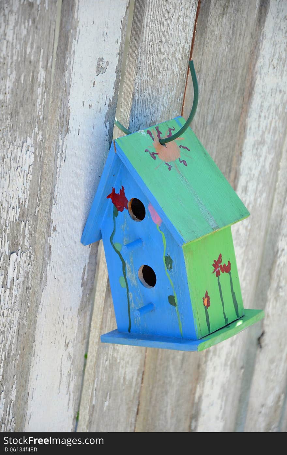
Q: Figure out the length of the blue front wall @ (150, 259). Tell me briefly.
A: Best guess, 16.3 centimeters.
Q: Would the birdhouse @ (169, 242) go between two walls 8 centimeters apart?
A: No
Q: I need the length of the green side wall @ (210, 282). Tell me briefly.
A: Looks like 9.0 centimeters.
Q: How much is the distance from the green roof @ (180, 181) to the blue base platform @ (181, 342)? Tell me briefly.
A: Approximately 14.6 centimeters.
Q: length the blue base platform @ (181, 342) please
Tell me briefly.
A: I'd say 15.0 centimeters.
